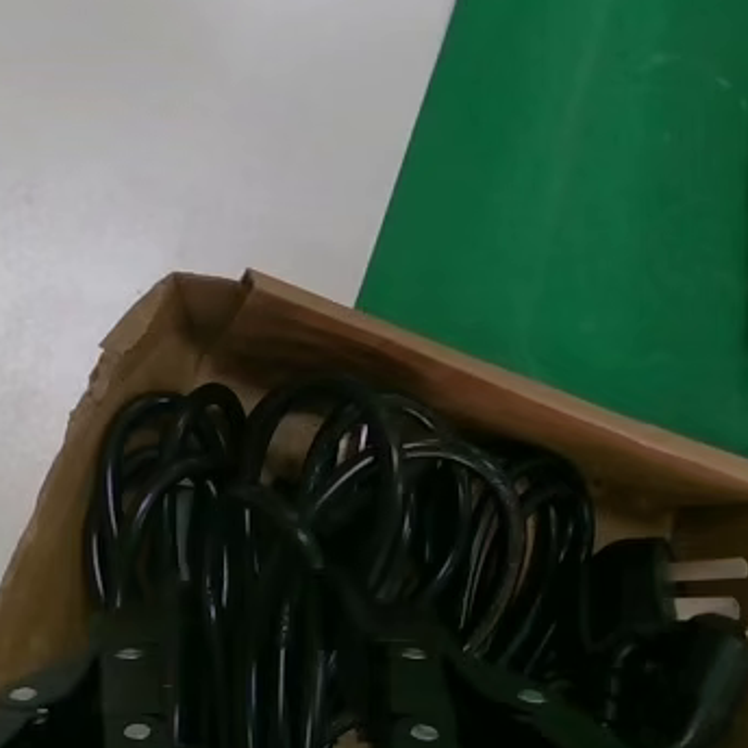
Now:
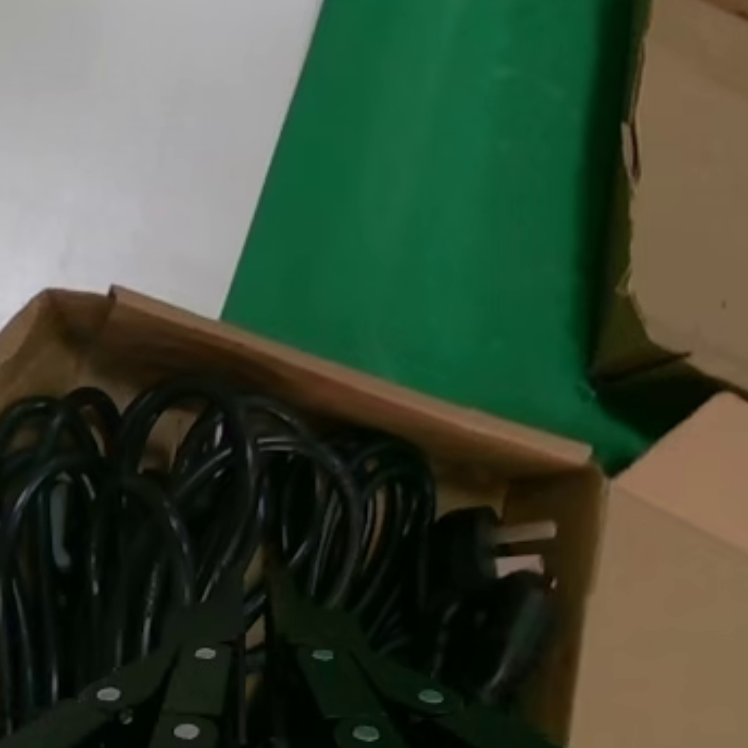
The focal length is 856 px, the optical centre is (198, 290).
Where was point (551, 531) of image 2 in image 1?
[742, 571]
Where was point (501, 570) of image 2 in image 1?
[682, 612]
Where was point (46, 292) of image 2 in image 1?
[173, 276]
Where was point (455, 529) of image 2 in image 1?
[626, 561]
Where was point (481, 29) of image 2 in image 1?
[638, 10]
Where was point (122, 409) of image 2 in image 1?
[249, 410]
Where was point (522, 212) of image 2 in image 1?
[687, 209]
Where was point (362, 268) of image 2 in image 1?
[509, 266]
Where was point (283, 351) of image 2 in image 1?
[438, 350]
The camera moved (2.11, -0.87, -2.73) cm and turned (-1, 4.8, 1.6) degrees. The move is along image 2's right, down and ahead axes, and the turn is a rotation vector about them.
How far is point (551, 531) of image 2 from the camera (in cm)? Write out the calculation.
Match in image 1: (742, 571)
Lens distortion: too large to triangulate
Depth ≈ 29.3 cm
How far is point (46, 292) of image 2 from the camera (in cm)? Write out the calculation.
Match in image 1: (173, 276)
Lens distortion: small
With the camera's turn undone = (173, 276) rotated by (1, -4.8, -1.6) degrees = (100, 263)
Disparity in x = 100 - 46 = 54 px
Pixels from centre = 100 - 198 = -98 px
Depth = (focal length × move right - pixels from centre × move ahead) / disparity = (856 × 2.11 - (-98) × (-2.73)) / 54 = (1806.16 - 267.54) / 54 = 1538.62 / 54 = 28.5 cm
